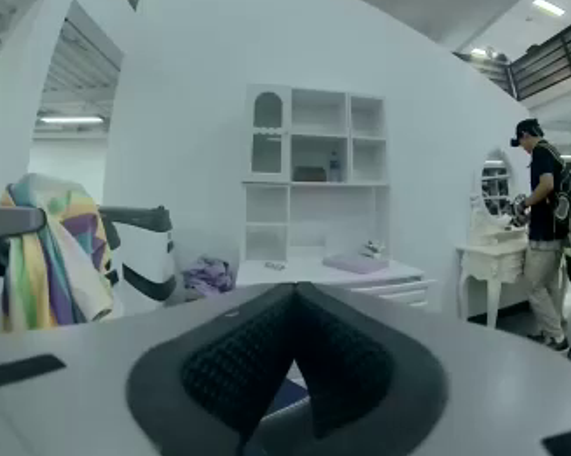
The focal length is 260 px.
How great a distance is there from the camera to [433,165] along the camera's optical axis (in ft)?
6.556

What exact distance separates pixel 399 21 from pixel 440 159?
4.633ft

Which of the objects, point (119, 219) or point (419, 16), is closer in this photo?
point (119, 219)

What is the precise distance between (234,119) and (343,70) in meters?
0.994

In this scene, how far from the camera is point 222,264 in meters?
1.511

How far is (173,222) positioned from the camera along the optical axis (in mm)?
1925

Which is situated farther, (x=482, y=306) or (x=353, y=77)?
(x=482, y=306)

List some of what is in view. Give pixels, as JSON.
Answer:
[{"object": "clothing", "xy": [58, 254]}]

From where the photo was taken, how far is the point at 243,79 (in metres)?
1.843

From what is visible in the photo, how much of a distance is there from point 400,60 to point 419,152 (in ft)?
2.876

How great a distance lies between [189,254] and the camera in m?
1.941

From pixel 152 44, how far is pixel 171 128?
0.837 m

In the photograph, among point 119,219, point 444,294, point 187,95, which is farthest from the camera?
point 444,294

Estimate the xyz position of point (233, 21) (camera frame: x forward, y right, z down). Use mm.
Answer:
(1791, -486, -1728)

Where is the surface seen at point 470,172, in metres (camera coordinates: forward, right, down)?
(2.038, 1.667, -0.421)

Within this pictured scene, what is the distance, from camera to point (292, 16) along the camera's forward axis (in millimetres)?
1810

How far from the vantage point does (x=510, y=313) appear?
85.82 inches

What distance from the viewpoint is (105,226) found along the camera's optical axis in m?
0.925
